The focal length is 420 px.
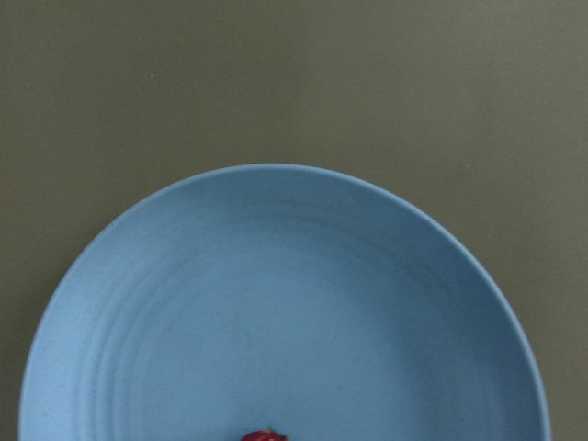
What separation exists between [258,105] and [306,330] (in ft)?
0.38

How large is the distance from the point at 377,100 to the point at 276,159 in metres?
0.06

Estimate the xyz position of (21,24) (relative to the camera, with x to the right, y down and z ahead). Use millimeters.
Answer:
(-162, -115, 250)

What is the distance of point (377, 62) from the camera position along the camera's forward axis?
213mm

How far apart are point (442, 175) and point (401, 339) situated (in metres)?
0.08

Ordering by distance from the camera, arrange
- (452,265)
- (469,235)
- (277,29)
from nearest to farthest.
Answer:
(452,265), (469,235), (277,29)

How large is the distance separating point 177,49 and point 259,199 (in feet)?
0.34

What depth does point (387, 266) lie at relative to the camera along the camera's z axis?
0.637ft

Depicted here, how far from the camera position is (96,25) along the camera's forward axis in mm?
242

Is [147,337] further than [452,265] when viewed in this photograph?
Yes

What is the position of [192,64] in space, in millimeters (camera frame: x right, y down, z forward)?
(-55, -83, 229)

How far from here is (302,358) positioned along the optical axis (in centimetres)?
20.1

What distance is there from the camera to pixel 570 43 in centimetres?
19.9

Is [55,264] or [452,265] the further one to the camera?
[55,264]

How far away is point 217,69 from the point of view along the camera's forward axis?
227 mm

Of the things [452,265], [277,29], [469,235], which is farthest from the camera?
[277,29]

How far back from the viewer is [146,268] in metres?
0.21

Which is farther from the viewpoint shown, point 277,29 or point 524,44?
point 277,29

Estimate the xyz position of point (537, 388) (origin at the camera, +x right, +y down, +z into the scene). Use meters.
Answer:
(0.092, 0.065, 0.162)

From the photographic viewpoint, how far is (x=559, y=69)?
199mm

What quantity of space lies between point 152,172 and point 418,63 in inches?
5.81

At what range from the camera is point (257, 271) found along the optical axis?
208 millimetres

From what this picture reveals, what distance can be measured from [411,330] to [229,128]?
5.29 inches
